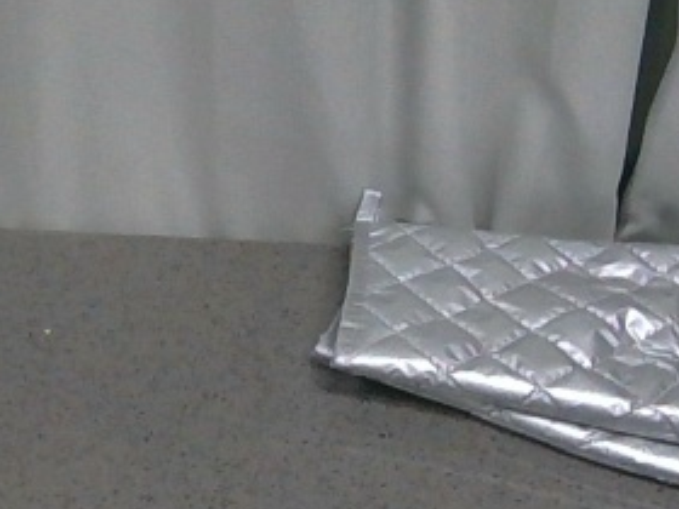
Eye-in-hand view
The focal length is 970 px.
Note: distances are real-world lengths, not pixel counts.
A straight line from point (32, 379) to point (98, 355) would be 0.041 metres long.
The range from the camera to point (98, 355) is 0.536 metres.
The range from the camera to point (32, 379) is 0.511 metres.
